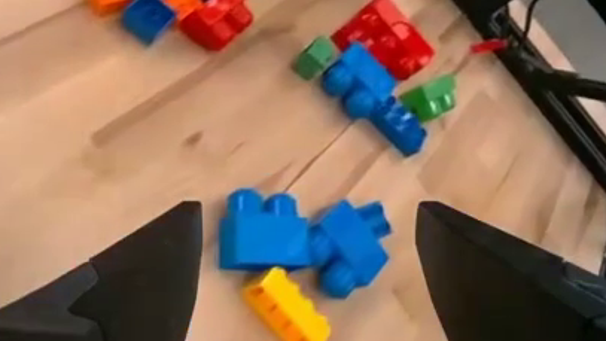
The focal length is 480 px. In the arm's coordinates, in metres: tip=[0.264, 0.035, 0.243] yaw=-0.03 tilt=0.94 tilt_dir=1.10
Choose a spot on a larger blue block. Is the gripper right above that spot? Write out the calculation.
Larger blue block: at (347, 252)
Spot straight below the gripper: (83, 321)
Gap right in the image ≈ 0.190 m
Gap up in the image ≈ 0.060 m
Image right, in the arm's axes = (cos(yaw), sin(yaw)) = (cos(-0.03), sin(-0.03)) = (1.000, -0.030)
Image up, in the arm's axes = (-sin(yaw), cos(yaw)) = (0.030, 1.000)
Move = gap right × image right + gap up × image up = 0.190 × (1.000, -0.030) + 0.060 × (0.030, 1.000) = (0.192, 0.054) m
New position = tip + move = (0.264, 0.035) + (0.192, 0.054) = (0.456, 0.089) m
Length of the move = √(0.192² + 0.054²) = 0.199 m
Lined up (within 0.02 m)? 0.199 ≥ 0.02, so no
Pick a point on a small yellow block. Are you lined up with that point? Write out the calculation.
Small yellow block: at (285, 308)
Spot straight below the gripper: (83, 321)
Gap right in the image ≈ 0.131 m
Gap up in the image ≈ 0.013 m
Image right, in the arm's axes = (cos(yaw), sin(yaw)) = (cos(-0.03), sin(-0.03)) = (1.000, -0.030)
Image up, in the arm's axes = (-sin(yaw), cos(yaw)) = (0.030, 1.000)
Move = gap right × image right + gap up × image up = 0.131 × (1.000, -0.030) + 0.013 × (0.030, 1.000) = (0.131, 0.009) m
New position = tip + move = (0.264, 0.035) + (0.131, 0.009) = (0.395, 0.044) m
Length of the move = √(0.131² + 0.009²) = 0.131 m
Lined up (within 0.02 m)? 0.131 ≥ 0.02, so no
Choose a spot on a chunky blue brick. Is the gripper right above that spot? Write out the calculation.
Chunky blue brick: at (261, 237)
Spot straight below the gripper: (83, 321)
Gap right in the image ≈ 0.110 m
Gap up in the image ≈ 0.061 m
Image right, in the arm's axes = (cos(yaw), sin(yaw)) = (cos(-0.03), sin(-0.03)) = (1.000, -0.030)
Image up, in the arm's axes = (-sin(yaw), cos(yaw)) = (0.030, 1.000)
Move = gap right × image right + gap up × image up = 0.110 × (1.000, -0.030) + 0.061 × (0.030, 1.000) = (0.112, 0.058) m
New position = tip + move = (0.264, 0.035) + (0.112, 0.058) = (0.376, 0.093) m
Length of the move = √(0.112² + 0.058²) = 0.126 m
Lined up (within 0.02 m)? 0.126 ≥ 0.02, so no
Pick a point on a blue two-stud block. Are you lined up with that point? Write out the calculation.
Blue two-stud block: at (149, 17)
Spot straight below the gripper: (83, 321)
Gap right in the image ≈ 0.009 m
Gap up in the image ≈ 0.231 m
Image right, in the arm's axes = (cos(yaw), sin(yaw)) = (cos(-0.03), sin(-0.03)) = (1.000, -0.030)
Image up, in the arm's axes = (-sin(yaw), cos(yaw)) = (0.030, 1.000)
Move = gap right × image right + gap up × image up = 0.009 × (1.000, -0.030) + 0.231 × (0.030, 1.000) = (0.016, 0.231) m
New position = tip + move = (0.264, 0.035) + (0.016, 0.231) = (0.280, 0.266) m
Length of the move = √(0.016² + 0.231²) = 0.232 m
Lined up (within 0.02 m)? 0.232 ≥ 0.02, so no
